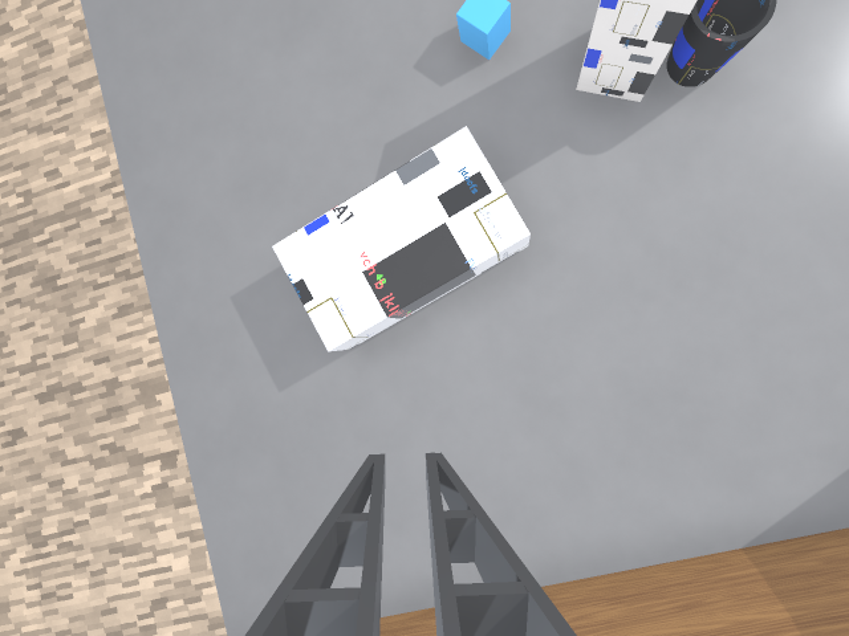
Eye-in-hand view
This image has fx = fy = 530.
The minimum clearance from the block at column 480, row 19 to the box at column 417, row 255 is 8.9 centimeters.
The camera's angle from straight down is 9 deg.
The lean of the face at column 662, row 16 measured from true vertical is 0 deg.
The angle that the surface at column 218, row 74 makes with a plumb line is 90 deg.
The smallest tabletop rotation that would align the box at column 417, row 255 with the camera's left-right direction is 29 deg.
